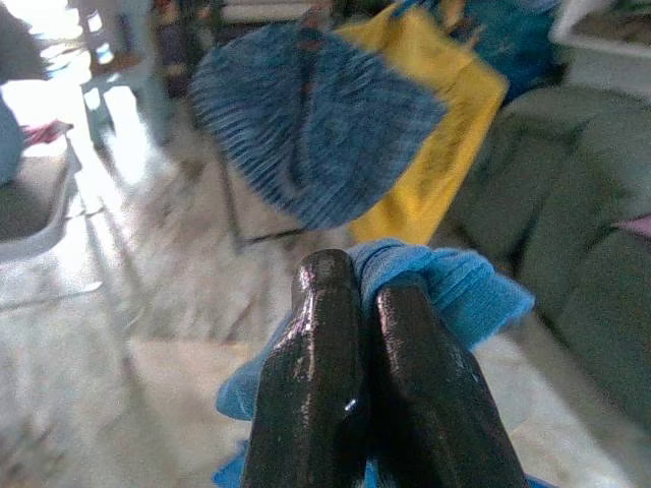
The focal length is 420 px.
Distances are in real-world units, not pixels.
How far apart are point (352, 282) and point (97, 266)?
3.224 ft

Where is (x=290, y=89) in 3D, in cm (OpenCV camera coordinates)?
(-6.2, -24.7, 66.0)

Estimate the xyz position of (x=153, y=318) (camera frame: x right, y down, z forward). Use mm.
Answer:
(-451, 193, 1051)

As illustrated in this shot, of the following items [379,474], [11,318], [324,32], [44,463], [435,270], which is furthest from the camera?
[11,318]

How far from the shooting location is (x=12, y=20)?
78.2 cm

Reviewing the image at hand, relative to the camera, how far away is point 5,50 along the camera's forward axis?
78.4 cm

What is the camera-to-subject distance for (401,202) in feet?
2.702

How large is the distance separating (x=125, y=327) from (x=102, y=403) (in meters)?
0.193

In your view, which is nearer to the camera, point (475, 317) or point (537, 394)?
point (475, 317)

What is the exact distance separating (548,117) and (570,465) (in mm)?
761

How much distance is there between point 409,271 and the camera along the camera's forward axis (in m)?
0.086

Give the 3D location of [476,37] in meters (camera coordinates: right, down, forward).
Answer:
(0.387, -0.541, 1.068)

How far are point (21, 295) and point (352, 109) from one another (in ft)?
3.289

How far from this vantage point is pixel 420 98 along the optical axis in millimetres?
637

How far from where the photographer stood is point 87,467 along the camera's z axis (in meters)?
0.808

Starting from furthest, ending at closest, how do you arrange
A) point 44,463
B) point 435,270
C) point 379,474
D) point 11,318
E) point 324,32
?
point 11,318, point 44,463, point 324,32, point 435,270, point 379,474

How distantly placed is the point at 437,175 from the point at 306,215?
263mm

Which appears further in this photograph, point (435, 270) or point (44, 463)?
point (44, 463)

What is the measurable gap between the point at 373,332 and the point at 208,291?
1117 mm

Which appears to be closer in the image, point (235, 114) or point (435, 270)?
point (435, 270)

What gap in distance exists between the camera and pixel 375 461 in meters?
0.066

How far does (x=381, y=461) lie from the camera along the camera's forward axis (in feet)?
0.210

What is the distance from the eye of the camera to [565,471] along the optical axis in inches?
33.84
